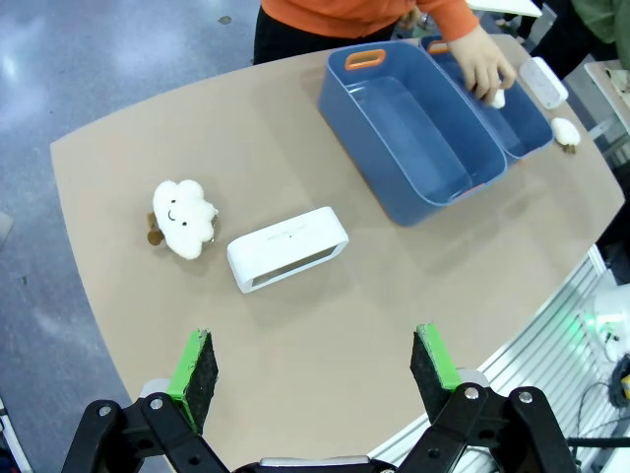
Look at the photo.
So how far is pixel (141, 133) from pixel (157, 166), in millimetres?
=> Roughly 66mm in a straight line.
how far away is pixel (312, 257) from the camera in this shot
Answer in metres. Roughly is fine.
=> Maybe 0.44m.
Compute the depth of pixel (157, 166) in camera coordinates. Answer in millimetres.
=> The depth is 457mm.
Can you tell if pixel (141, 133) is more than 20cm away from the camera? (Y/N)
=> Y.
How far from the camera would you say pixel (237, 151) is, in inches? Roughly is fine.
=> 19in, roughly.
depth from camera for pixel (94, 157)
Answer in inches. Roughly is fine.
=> I'd estimate 17in.
